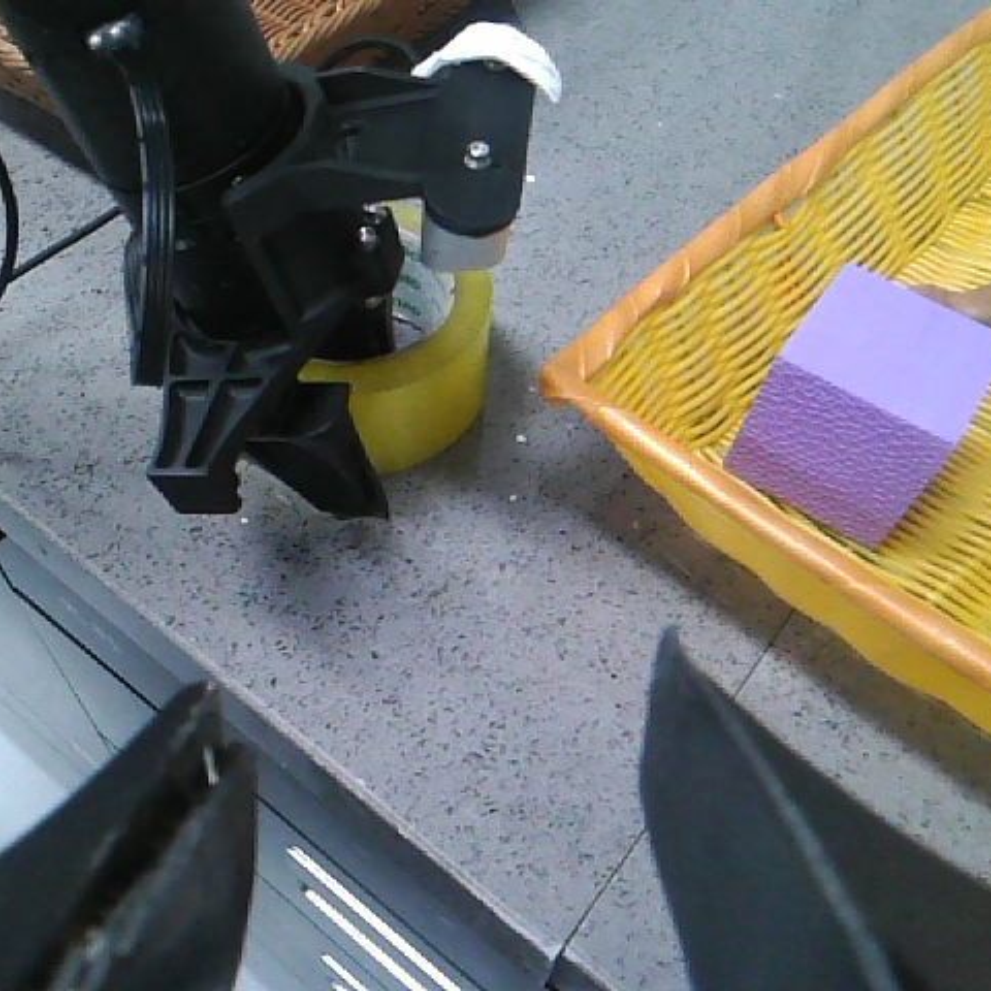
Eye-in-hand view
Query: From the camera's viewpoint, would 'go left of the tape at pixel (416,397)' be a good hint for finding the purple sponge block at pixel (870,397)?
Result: No.
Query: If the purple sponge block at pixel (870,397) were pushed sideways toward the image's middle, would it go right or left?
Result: Left.
